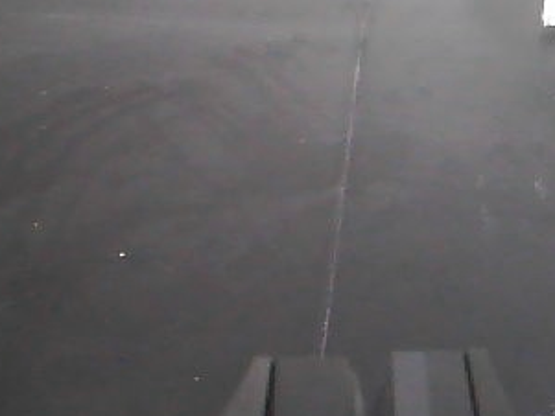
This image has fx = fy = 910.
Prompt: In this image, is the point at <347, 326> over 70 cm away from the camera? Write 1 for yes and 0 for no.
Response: 0

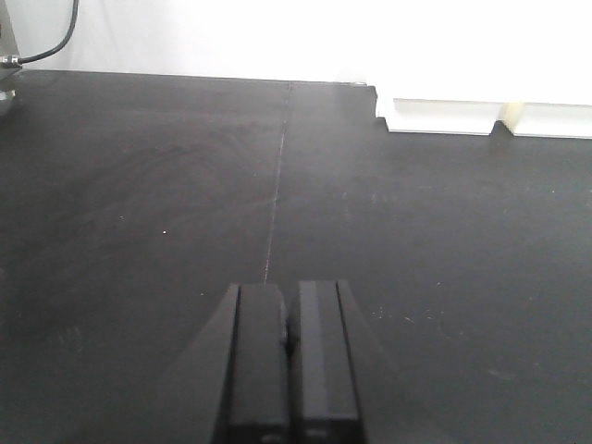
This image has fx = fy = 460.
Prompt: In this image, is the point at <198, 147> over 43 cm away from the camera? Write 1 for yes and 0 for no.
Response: 1

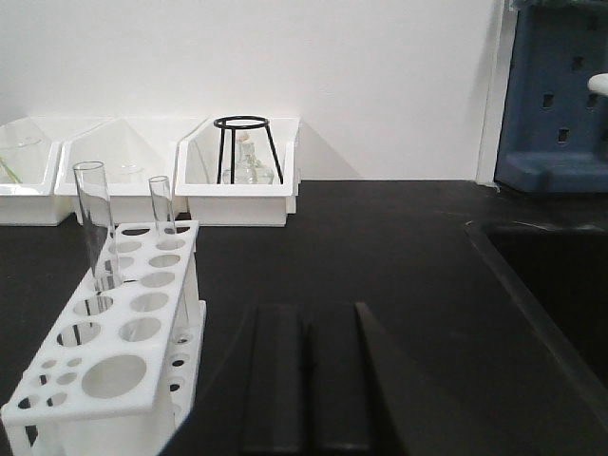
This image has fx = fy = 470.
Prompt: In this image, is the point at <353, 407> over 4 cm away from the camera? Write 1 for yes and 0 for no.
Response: 1

